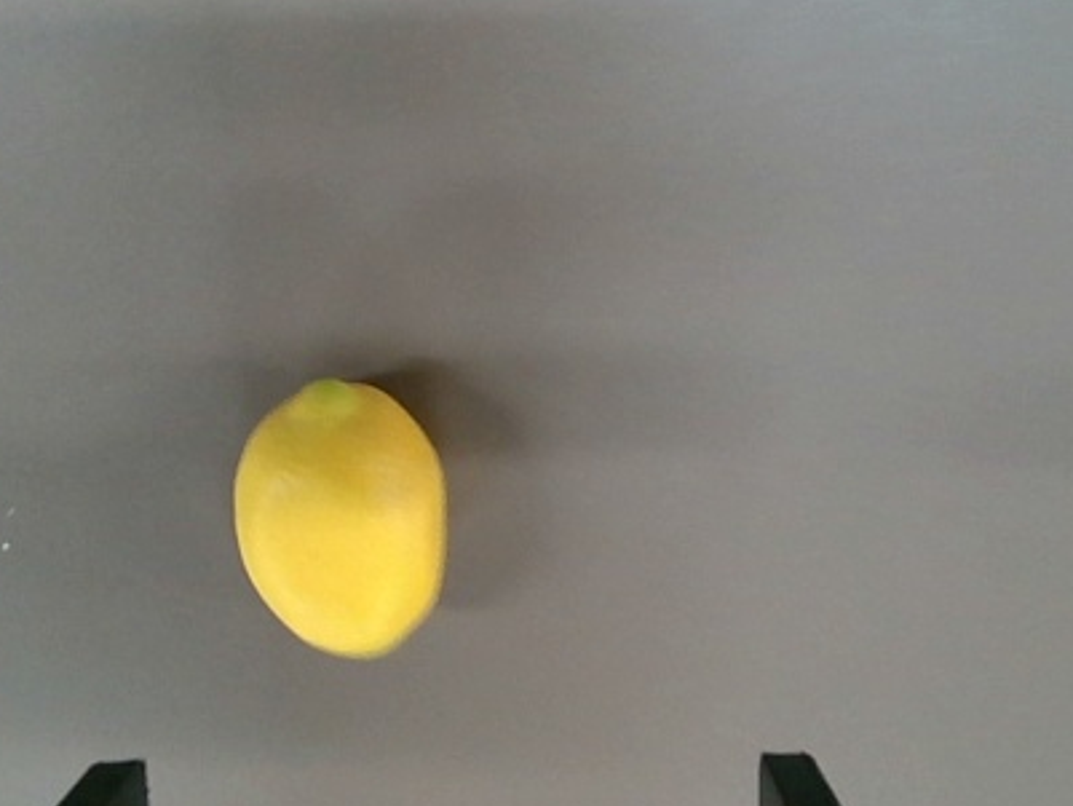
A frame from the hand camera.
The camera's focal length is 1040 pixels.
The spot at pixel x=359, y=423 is 0.032 m above the table.
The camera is 0.312 m above the table.
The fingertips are 0.184 m off the table.
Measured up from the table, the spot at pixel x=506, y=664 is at 0.000 m.
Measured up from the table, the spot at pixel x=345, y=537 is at 0.049 m.
